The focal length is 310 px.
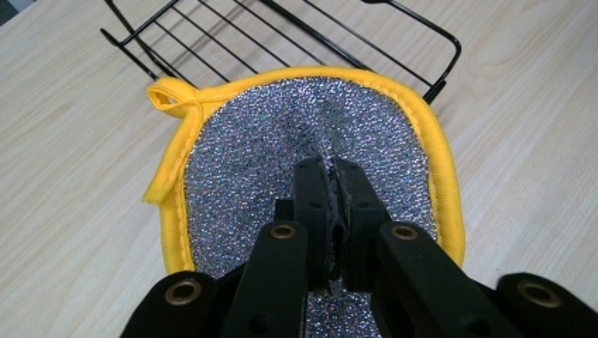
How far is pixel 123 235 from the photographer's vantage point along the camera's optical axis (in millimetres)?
217

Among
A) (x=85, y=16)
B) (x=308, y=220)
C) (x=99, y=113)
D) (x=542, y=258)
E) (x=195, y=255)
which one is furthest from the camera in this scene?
(x=85, y=16)

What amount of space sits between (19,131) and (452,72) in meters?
0.351

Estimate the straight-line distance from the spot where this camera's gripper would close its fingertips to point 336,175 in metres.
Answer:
0.007

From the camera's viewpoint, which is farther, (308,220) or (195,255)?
(195,255)

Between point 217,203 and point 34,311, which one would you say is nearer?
point 217,203

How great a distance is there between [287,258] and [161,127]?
212mm

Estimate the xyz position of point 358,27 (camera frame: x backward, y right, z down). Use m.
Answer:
(-0.262, 0.051, -0.122)

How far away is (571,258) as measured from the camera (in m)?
0.202

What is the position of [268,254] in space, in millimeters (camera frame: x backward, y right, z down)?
(-65, -6, 18)

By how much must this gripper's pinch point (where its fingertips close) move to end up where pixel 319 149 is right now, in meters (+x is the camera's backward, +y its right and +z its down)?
(-0.020, -0.001, -0.016)

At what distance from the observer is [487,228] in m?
0.210

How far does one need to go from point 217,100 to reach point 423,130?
0.341 ft

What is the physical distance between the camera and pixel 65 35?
0.884ft

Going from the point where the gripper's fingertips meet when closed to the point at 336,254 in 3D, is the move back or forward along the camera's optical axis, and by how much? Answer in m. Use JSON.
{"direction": "back", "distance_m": 0.022}

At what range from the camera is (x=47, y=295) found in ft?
0.679

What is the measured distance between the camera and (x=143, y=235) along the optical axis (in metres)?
0.216

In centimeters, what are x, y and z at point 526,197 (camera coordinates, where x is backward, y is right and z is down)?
(-21.5, 16.1, 2.0)

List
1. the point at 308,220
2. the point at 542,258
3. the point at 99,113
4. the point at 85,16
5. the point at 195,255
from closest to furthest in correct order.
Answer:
the point at 308,220 → the point at 195,255 → the point at 542,258 → the point at 99,113 → the point at 85,16

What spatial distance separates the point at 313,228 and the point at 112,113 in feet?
0.769

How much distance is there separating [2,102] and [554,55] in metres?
0.457

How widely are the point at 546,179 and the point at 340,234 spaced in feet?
0.693

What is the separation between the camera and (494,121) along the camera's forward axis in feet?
0.764

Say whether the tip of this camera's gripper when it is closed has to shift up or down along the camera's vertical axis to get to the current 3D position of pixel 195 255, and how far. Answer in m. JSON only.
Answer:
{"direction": "down", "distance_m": 0.030}

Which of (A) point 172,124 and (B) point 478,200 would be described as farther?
(A) point 172,124

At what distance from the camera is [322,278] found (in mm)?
82

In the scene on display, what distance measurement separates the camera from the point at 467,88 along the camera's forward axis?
242mm
